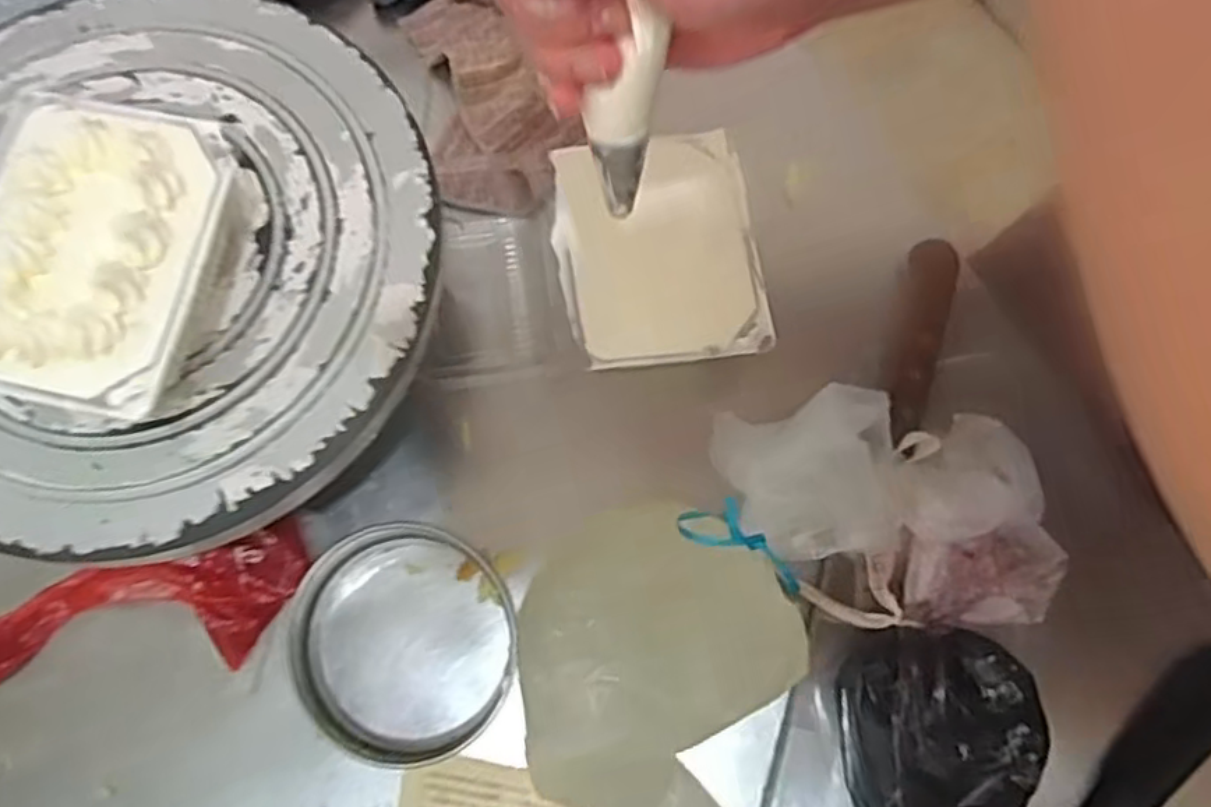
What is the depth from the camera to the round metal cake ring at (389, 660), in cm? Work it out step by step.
Edges: (403, 524), (403, 768)
Physical span across the view ≈ 12.5 cm
Span in pixels = 768 - 524 = 244 px
Focal length ≈ 860 px
Distance = focal length · physical span / span in pixels = 860 · 12.5 / 244 = 44.1 cm
